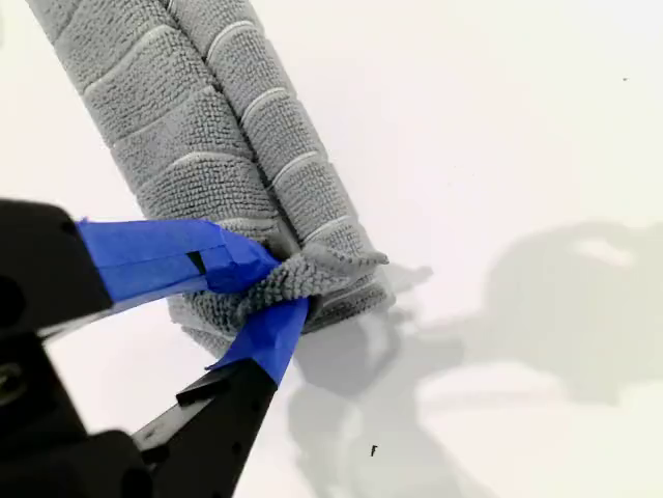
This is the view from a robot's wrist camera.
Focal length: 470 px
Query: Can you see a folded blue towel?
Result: no
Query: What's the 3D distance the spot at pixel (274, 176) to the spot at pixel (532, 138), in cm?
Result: 8.1
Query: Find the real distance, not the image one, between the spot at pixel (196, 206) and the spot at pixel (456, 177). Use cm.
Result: 8.3
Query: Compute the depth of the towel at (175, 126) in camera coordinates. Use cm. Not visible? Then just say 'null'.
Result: 15.2
